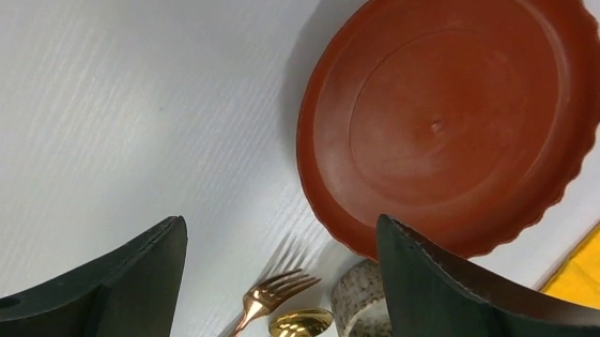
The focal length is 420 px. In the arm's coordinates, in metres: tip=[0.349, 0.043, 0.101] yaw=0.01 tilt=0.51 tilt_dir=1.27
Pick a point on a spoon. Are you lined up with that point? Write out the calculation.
Spoon: pixel (298, 326)
Spot straight below the gripper: (255, 148)
Gap right in the image ≈ 0.024 m
Gap up in the image ≈ -0.120 m
Image right, in the arm's axes = (cos(yaw), sin(yaw)) = (cos(0.01), sin(0.01)) = (1.000, 0.010)
Image up, in the arm's axes = (-sin(yaw), cos(yaw)) = (-0.010, 1.000)
Move = gap right × image right + gap up × image up = 0.024 × (1.000, 0.010) + (-0.120) × (-0.010, 1.000) = (0.025, -0.120) m
Target = tip + move = (0.349, 0.043) + (0.025, -0.120) = (0.374, -0.077) m
Distance to move = √(0.025² + (-0.120)²) = 0.123 m
Lined up (within 0.02 m)? 0.123 ≥ 0.02, so no
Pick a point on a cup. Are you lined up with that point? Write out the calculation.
Cup: pixel (358, 300)
Spot straight below the gripper: (255, 148)
Gap right in the image ≈ 0.056 m
Gap up in the image ≈ -0.090 m
Image right, in the arm's axes = (cos(yaw), sin(yaw)) = (cos(0.01), sin(0.01)) = (1.000, 0.010)
Image up, in the arm's axes = (-sin(yaw), cos(yaw)) = (-0.010, 1.000)
Move = gap right × image right + gap up × image up = 0.056 × (1.000, 0.010) + (-0.090) × (-0.010, 1.000) = (0.057, -0.089) m
Target = tip + move = (0.349, 0.043) + (0.057, -0.089) = (0.406, -0.046) m
Distance to move = √(0.057² + (-0.089)²) = 0.106 m
Lined up (within 0.02 m)? 0.106 ≥ 0.02, so no
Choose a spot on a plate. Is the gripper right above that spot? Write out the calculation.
Plate: pixel (454, 107)
Spot straight below the gripper: (255, 148)
Gap right in the image ≈ 0.111 m
Gap up in the image ≈ 0.019 m
Image right, in the arm's axes = (cos(yaw), sin(yaw)) = (cos(0.01), sin(0.01)) = (1.000, 0.010)
Image up, in the arm's axes = (-sin(yaw), cos(yaw)) = (-0.010, 1.000)
Move = gap right × image right + gap up × image up = 0.111 × (1.000, 0.010) + 0.019 × (-0.010, 1.000) = (0.111, 0.020) m
Target = tip + move = (0.349, 0.043) + (0.111, 0.020) = (0.460, 0.063) m
Distance to move = √(0.111² + 0.020²) = 0.113 m
Lined up (within 0.02 m)? 0.113 ≥ 0.02, so no
